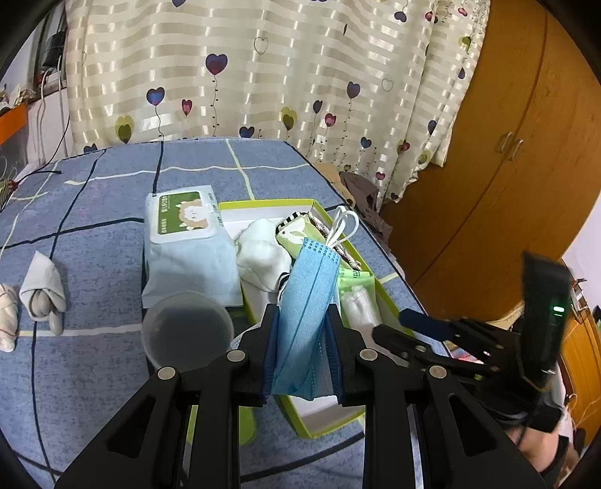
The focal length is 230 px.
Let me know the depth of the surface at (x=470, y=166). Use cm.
68.3 centimetres from the camera.
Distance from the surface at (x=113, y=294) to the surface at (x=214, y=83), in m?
Somewhere around 0.581 metres.
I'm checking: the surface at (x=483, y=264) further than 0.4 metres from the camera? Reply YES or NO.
YES.
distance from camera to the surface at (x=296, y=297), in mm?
The surface at (x=296, y=297) sits about 112 millimetres away.
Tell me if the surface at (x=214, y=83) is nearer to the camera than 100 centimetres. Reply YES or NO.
YES.
